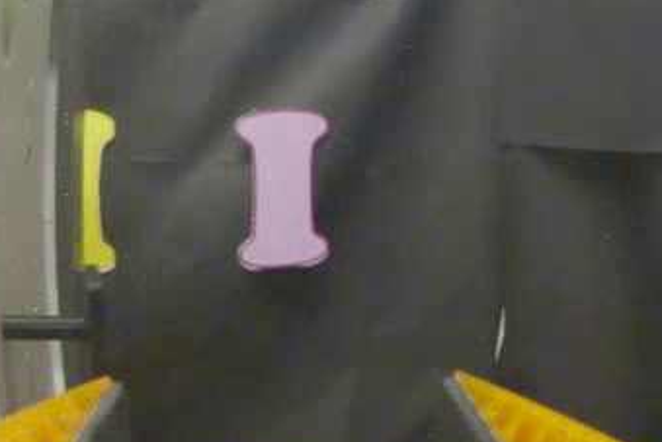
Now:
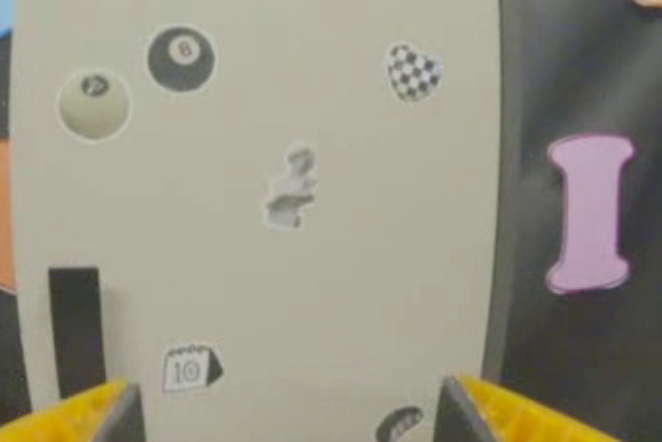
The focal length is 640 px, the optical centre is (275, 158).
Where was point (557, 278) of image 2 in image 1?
[248, 254]
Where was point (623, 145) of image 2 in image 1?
[316, 122]
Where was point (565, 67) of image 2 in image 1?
[259, 43]
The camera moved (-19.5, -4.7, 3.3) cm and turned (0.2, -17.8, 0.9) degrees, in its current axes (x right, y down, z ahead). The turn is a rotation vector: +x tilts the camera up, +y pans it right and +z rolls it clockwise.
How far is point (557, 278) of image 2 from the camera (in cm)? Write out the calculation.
Match in image 1: (248, 254)
Lens distortion: too large to triangulate
Depth ~ 98.0 cm
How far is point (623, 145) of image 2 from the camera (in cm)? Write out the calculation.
Match in image 1: (316, 122)
Lens distortion: too large to triangulate
Depth ~ 95.9 cm
